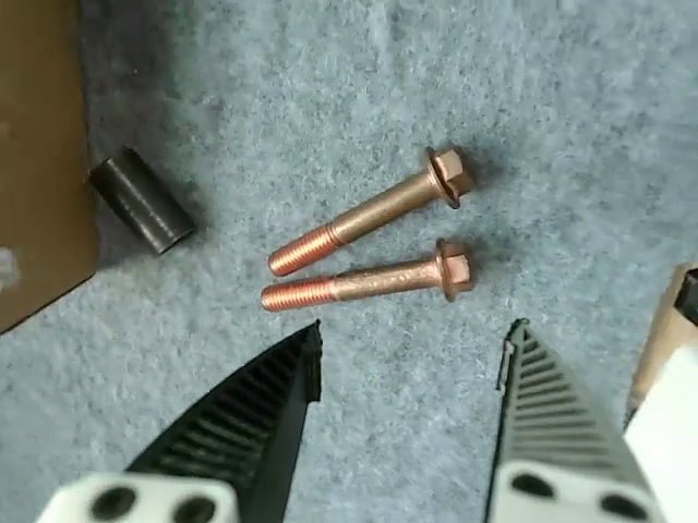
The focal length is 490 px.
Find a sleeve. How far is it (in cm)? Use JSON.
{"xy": [142, 202], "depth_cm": 16.4}
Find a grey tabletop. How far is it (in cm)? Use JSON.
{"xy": [327, 77], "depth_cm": 15.3}
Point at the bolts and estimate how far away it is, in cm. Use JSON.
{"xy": [366, 216], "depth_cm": 15.6}
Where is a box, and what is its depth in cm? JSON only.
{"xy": [38, 165], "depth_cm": 15.1}
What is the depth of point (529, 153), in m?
0.150
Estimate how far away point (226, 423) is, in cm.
9.4
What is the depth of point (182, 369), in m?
0.204
